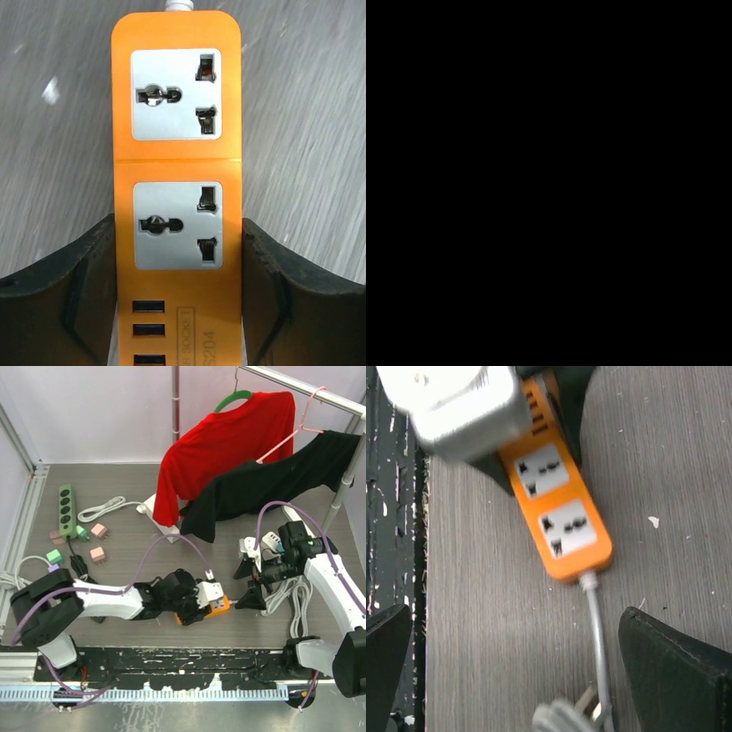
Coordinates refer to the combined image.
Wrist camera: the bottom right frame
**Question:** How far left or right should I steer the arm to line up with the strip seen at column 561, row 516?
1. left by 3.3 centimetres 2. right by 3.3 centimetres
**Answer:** 2

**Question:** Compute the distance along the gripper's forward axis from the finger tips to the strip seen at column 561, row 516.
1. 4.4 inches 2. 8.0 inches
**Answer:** 1

